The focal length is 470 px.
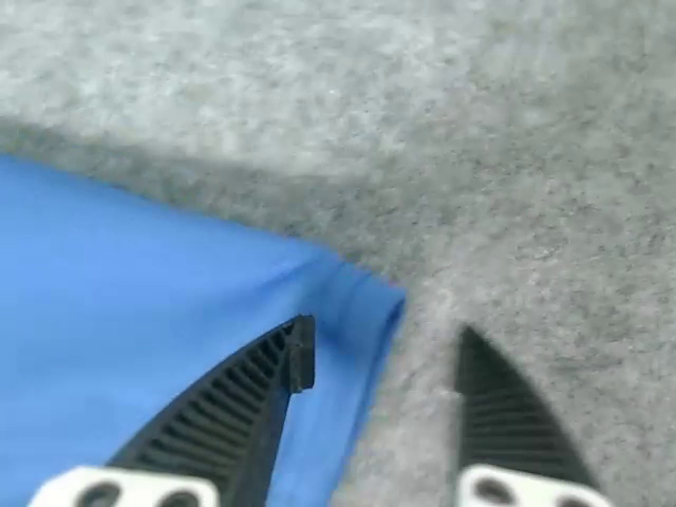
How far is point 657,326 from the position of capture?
0.569 feet

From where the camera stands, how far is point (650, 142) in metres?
0.157

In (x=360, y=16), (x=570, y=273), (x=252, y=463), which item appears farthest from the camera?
(x=570, y=273)

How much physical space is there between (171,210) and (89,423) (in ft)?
0.278

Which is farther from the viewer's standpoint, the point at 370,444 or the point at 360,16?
the point at 370,444

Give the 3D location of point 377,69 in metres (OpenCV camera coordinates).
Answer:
(0.009, -0.058, 0.151)

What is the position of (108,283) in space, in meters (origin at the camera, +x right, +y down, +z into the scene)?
(-0.081, 0.010, 0.162)

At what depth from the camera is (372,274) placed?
16.8 cm

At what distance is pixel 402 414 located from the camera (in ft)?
0.599

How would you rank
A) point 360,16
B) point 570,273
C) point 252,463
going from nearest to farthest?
point 252,463, point 360,16, point 570,273

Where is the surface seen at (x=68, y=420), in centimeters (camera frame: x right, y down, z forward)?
(-10.2, 6.1, 17.3)

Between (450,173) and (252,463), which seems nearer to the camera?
(252,463)

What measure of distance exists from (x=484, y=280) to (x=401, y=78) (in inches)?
2.92

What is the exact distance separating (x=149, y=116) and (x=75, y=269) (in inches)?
2.26

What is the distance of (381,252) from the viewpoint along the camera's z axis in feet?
0.545

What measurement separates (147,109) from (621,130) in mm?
153

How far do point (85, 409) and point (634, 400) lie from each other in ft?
0.666

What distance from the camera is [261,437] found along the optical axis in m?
0.091

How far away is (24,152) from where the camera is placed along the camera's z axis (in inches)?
6.12

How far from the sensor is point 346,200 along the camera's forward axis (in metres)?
0.161

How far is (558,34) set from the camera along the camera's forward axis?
0.487 feet

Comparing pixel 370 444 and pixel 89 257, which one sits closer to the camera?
pixel 89 257
